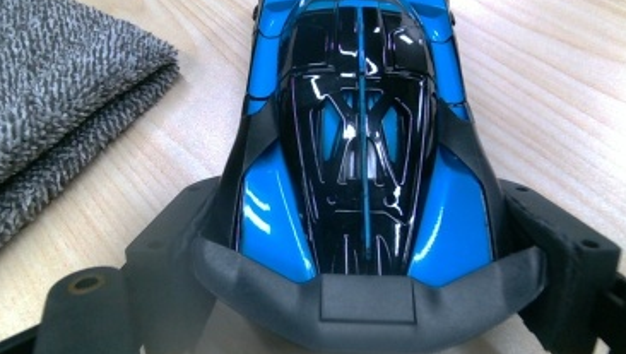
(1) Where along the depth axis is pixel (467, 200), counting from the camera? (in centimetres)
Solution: Close to 7.2cm.
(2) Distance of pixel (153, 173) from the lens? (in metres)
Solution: 0.119m or so.
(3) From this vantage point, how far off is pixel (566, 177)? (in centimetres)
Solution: I'd estimate 11.5cm.
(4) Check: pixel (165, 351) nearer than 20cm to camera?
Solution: yep
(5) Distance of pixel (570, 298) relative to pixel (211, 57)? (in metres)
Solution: Around 0.136m, point to point.
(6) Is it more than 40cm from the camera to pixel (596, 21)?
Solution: nope
